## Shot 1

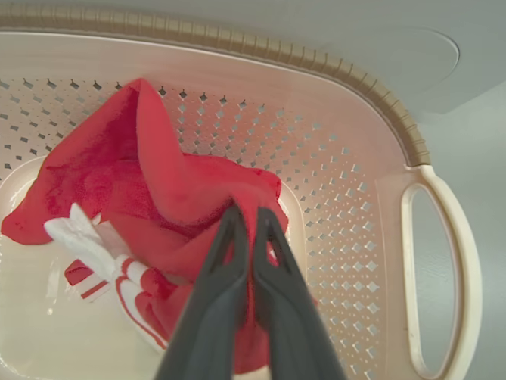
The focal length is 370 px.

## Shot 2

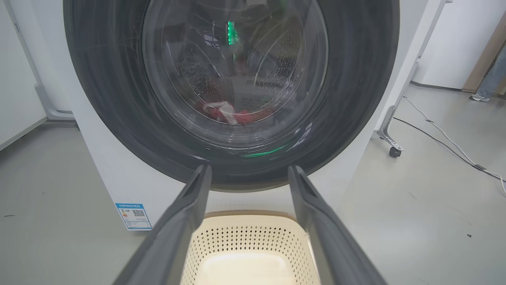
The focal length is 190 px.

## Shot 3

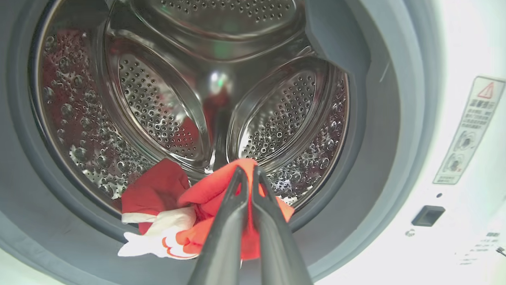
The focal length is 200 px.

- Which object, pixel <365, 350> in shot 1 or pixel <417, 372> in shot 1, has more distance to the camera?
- Pixel <365, 350> in shot 1
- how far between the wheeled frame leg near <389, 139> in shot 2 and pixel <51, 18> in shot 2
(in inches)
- 51.4 in
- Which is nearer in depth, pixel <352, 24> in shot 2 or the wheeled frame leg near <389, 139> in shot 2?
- Pixel <352, 24> in shot 2
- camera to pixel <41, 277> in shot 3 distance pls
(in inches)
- 5.2 in
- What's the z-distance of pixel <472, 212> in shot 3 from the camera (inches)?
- 5.3 in
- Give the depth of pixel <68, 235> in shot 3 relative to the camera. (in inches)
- 6.4 in
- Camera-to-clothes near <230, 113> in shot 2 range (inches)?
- 16.7 in
